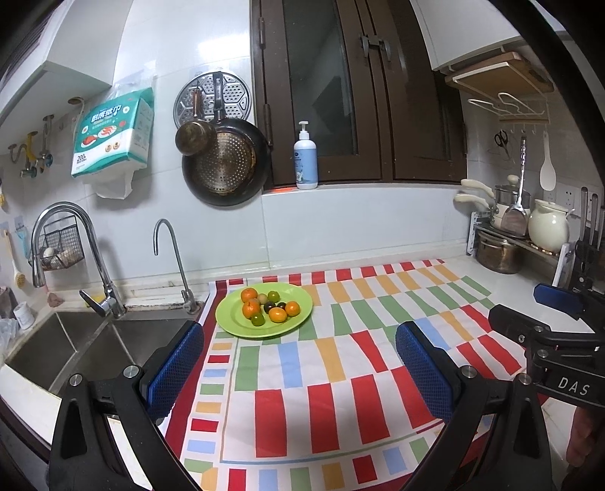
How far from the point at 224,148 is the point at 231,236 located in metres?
0.235

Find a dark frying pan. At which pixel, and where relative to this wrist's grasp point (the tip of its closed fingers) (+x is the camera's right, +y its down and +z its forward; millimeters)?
(224, 162), offset (-176, -254, 364)

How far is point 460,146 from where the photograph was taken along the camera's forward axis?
649 mm

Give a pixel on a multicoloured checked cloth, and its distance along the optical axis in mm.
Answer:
(340, 359), 361 mm

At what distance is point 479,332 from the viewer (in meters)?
0.347

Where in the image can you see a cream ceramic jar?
[548,227]

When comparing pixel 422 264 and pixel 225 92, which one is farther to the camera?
pixel 422 264

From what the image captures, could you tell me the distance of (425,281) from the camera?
0.573 meters

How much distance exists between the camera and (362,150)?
62.9cm

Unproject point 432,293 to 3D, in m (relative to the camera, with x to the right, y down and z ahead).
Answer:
(0.333, 0.093, 0.515)

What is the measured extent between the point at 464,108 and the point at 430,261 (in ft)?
2.045

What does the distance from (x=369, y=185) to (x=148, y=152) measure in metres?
0.631

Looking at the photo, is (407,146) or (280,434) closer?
(280,434)

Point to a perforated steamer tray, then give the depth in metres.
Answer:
[209,96], 0.458 metres

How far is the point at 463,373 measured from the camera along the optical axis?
0.061 m

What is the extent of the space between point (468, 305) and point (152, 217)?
852mm

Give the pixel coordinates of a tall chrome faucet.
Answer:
(94,246)

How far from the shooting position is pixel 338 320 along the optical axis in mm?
464

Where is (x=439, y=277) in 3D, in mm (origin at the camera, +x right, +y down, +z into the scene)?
(401, 60, 584)

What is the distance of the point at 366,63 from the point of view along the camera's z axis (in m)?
0.524

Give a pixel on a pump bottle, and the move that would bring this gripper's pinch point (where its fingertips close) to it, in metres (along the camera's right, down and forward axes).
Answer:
[306, 159], offset (0.016, -0.285, 0.432)

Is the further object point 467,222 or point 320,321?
point 467,222

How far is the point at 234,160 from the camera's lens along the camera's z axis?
495 millimetres
